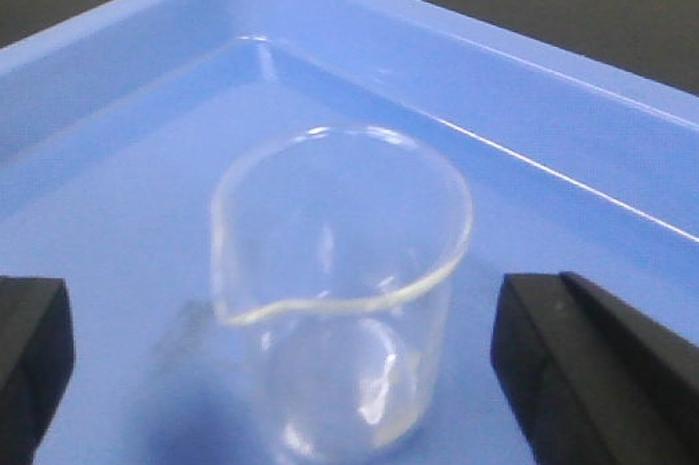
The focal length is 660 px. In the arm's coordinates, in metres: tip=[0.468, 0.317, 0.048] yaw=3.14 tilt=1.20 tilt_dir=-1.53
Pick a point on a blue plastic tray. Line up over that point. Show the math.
Blue plastic tray: at (62, 103)
Where the gripper would land: (303, 440)
Gap right in the image ≈ -0.082 m
Gap up in the image ≈ 0.116 m
Image right, in the arm's axes = (cos(yaw), sin(yaw)) = (cos(3.14), sin(3.14)) = (-1.000, 0.002)
Image up, in the arm's axes = (-sin(yaw), cos(yaw)) = (-0.002, -1.000)
Move = gap right × image right + gap up × image up = -0.082 × (-1.000, 0.002) + 0.116 × (-0.002, -1.000) = (0.082, -0.116) m
Goal = tip + move = (0.468, 0.317) + (0.082, -0.116) = (0.550, 0.201) m
Distance to move = √(0.082² + (-0.116)²) = 0.142 m
Lined up before the move (within 0.02 m)? 0.142 ≥ 0.02, so no
